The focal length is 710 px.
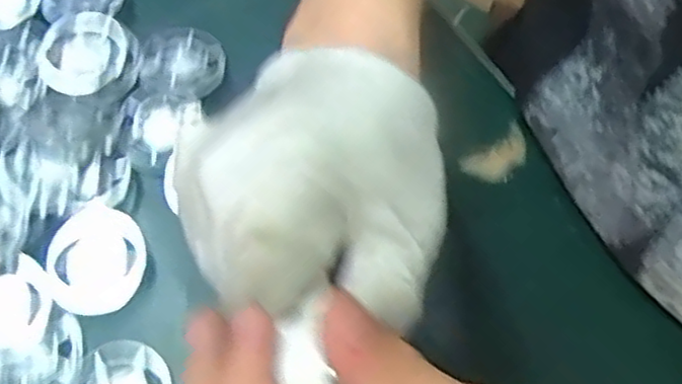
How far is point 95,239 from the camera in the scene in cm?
30.7

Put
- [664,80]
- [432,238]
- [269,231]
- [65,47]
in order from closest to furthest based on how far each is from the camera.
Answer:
[269,231], [432,238], [664,80], [65,47]

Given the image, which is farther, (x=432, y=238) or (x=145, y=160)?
(x=145, y=160)

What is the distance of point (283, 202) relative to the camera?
0.196m

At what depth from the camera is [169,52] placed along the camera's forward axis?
1.146 ft

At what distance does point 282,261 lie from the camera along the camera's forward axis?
19.7 centimetres

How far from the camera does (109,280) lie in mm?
299

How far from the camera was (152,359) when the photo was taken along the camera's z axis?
292 mm

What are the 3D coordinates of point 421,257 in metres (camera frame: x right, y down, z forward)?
(0.024, 0.020, 0.215)

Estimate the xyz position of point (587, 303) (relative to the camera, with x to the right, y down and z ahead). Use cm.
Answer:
(11.4, 5.1, 32.7)

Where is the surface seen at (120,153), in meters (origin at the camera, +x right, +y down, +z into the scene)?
(-0.099, -0.017, 0.324)

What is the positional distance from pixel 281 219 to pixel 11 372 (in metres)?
0.149

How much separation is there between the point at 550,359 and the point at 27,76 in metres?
0.275

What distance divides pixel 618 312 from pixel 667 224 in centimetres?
5.7

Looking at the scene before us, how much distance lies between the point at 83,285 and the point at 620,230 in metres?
0.228

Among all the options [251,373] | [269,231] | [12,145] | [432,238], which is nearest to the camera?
[251,373]

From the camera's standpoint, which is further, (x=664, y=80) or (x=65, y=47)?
(x=65, y=47)

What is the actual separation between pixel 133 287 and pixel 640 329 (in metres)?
0.222

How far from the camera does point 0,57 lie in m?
0.342

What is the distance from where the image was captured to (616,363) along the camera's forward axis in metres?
0.319

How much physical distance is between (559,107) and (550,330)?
4.07 inches

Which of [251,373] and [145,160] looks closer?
[251,373]

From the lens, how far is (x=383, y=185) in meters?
0.212
